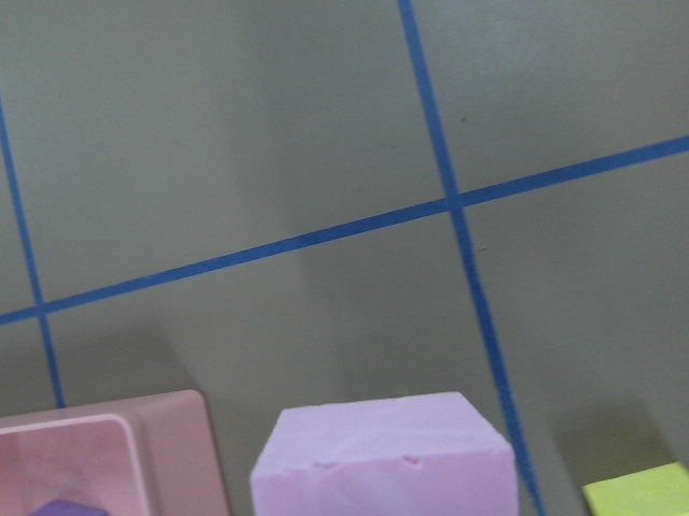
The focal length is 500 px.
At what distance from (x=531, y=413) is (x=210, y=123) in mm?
336

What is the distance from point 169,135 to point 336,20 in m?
0.170

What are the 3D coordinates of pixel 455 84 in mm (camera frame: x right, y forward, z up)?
(81, 360, 125)

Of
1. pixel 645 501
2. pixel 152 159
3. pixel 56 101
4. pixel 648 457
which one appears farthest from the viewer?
pixel 56 101

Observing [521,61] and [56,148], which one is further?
[56,148]

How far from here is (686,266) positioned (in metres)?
0.322

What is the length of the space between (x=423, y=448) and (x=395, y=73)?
1.043ft

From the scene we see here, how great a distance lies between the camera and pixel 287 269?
39.8cm

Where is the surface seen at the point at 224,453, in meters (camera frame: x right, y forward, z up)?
(-0.100, 0.414, -0.164)

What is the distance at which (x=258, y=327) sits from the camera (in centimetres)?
40.5

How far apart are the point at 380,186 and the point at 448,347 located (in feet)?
0.427

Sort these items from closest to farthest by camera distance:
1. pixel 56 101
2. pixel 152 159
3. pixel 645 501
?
pixel 645 501 < pixel 152 159 < pixel 56 101

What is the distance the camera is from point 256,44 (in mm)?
403

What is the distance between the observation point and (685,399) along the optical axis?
1.057ft

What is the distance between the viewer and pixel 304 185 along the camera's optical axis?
393 millimetres

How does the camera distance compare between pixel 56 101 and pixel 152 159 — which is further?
pixel 56 101

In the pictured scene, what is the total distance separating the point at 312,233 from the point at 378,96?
11.6cm

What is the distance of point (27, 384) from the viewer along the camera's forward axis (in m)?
0.472

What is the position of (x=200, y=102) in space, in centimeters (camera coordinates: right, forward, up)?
(-12.1, 41.7, 12.9)

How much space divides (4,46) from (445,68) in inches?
16.62

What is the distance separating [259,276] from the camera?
1.326 ft

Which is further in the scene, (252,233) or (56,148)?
(56,148)

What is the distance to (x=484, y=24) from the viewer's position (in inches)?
13.97
